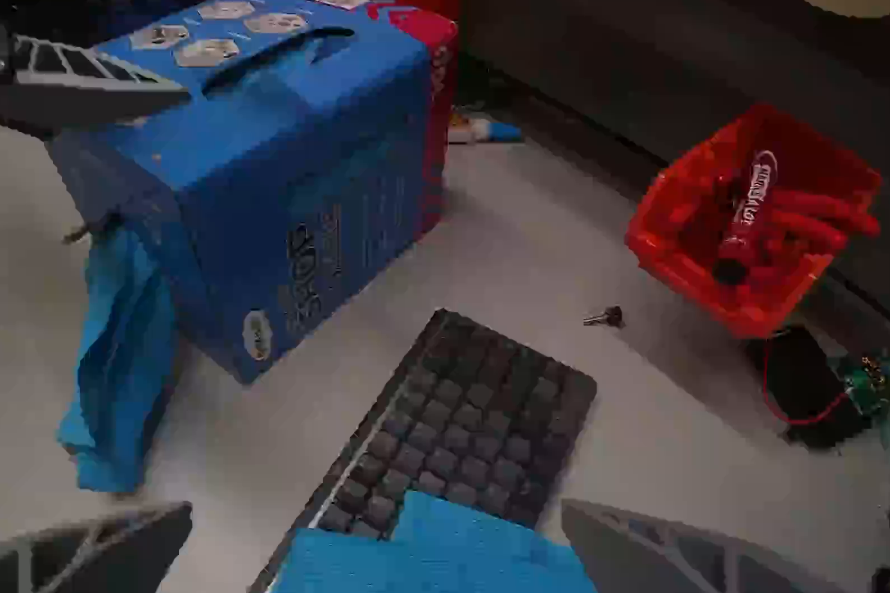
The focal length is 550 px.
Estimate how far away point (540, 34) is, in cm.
47.1
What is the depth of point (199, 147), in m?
0.274
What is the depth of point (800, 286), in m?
0.267
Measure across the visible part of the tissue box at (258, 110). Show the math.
True span ≈ 24.4 cm
Endpoints: (175, 14), (389, 260)
Span in the image = sqrt((389 - 175)^2 + (260 - 14)^2) = 326 px
